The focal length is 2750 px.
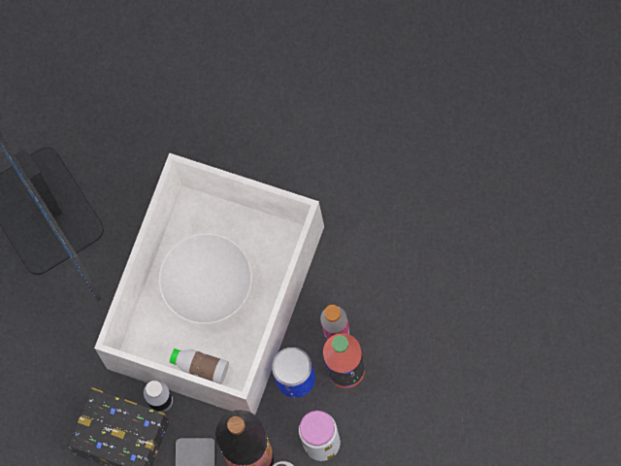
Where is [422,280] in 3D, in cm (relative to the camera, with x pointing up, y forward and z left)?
(-9.0, 528.2, -21.5)

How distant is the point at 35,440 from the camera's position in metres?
5.246

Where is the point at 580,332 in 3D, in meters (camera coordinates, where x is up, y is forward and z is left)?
(-0.189, 5.234, -0.514)

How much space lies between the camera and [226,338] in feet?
17.300

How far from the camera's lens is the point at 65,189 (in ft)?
17.615

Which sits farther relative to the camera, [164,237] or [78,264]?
[164,237]

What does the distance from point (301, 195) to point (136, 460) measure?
2.031 ft

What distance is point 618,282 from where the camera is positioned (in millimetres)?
5255

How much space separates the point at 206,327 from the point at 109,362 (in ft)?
0.680

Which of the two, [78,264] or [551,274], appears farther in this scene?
[551,274]

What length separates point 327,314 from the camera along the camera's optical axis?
5128mm

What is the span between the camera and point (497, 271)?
527.7 cm

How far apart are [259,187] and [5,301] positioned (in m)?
0.560

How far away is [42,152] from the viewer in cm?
539.3

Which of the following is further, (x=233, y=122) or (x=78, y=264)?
(x=233, y=122)

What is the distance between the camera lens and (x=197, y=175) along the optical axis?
5245 mm

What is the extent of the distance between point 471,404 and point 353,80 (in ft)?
2.261

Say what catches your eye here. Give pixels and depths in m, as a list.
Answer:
- bottle (158, 396): 5.158 m
